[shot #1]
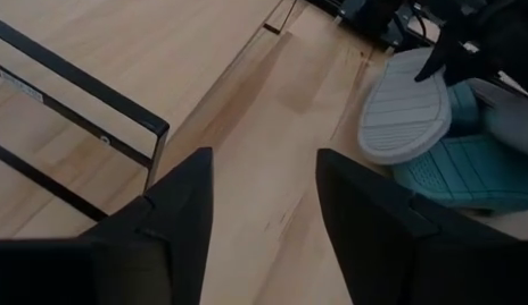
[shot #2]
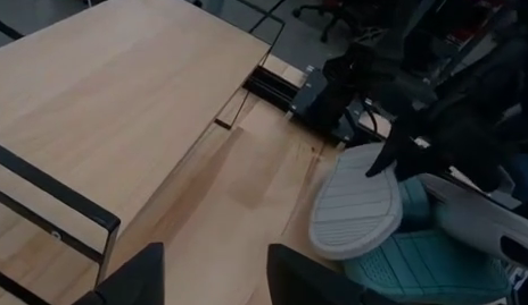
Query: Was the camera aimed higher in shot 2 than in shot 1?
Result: Yes
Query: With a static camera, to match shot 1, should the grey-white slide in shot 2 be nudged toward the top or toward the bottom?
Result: Toward the top
